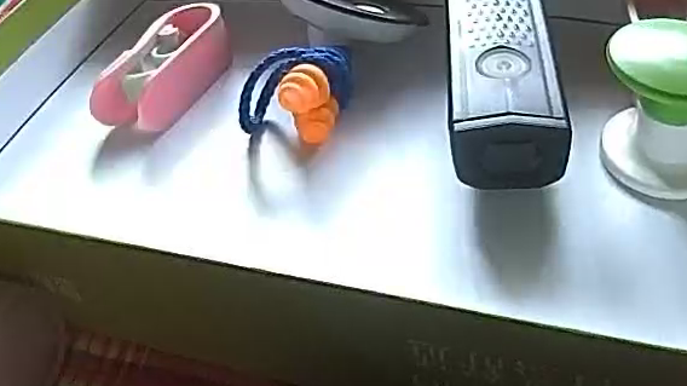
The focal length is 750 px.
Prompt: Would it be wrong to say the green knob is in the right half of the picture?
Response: no

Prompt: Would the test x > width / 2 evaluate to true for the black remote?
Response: yes

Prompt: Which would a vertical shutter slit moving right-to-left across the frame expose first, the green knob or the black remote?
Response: the green knob

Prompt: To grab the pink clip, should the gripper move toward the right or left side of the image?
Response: left

